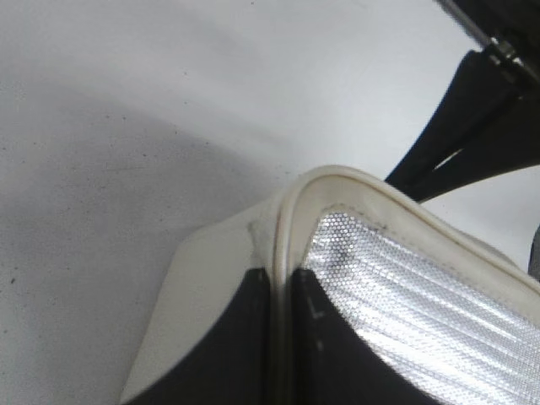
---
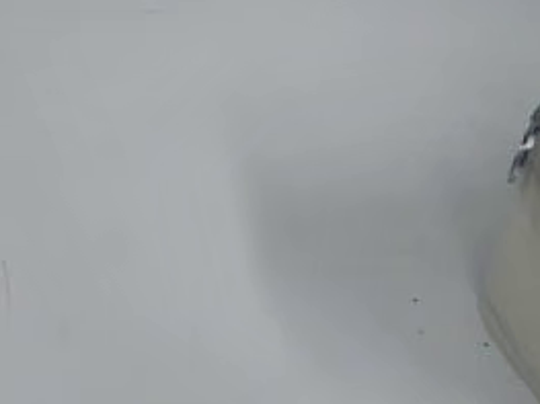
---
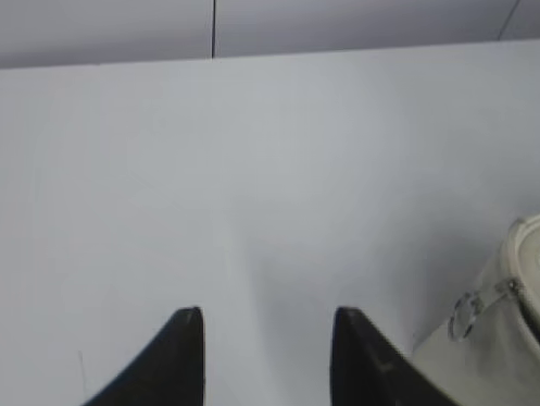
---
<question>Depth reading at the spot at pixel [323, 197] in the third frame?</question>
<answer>~0.46 metres</answer>
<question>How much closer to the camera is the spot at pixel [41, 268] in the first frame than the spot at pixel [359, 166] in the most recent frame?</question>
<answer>0.27 metres</answer>
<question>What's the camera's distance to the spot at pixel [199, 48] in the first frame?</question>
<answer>~0.28 metres</answer>
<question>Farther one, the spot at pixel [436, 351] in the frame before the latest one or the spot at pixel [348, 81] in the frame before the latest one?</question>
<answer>the spot at pixel [348, 81] in the frame before the latest one</answer>
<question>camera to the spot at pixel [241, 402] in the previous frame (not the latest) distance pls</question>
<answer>~0.43 metres</answer>
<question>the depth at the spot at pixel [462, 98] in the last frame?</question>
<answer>~0.57 metres</answer>
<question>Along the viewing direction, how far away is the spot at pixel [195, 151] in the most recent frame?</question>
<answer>~0.48 metres</answer>
